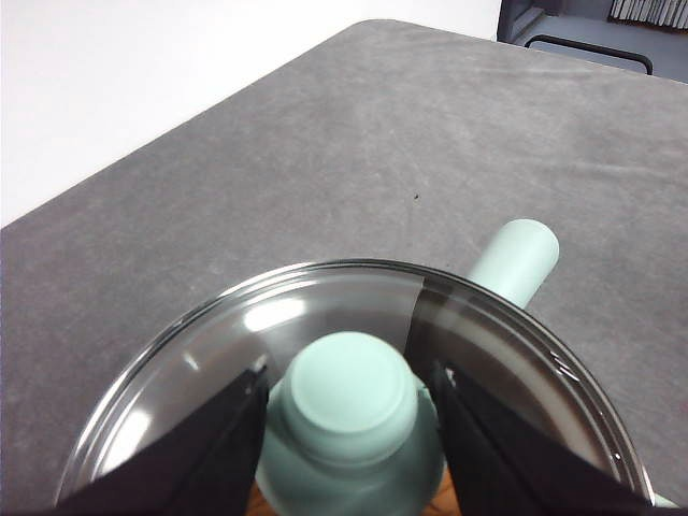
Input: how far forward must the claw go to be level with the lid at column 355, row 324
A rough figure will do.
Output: About 3 in.
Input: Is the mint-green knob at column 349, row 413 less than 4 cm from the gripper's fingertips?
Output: Yes.
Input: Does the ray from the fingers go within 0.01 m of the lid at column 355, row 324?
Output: No.
